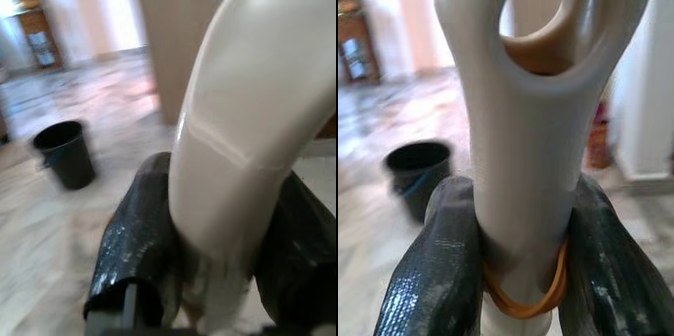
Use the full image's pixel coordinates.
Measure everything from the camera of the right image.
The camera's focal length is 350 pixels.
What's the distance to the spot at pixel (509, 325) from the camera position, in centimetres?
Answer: Around 9.4 centimetres.
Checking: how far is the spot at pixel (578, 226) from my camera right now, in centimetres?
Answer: Around 7.4 centimetres.
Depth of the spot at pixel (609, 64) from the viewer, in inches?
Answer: Around 3.2 inches.
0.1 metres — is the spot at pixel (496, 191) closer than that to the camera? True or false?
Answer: True.
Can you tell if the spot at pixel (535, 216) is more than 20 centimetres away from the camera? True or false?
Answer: False.
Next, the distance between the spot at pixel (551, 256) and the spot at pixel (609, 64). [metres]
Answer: Around 0.046 metres.
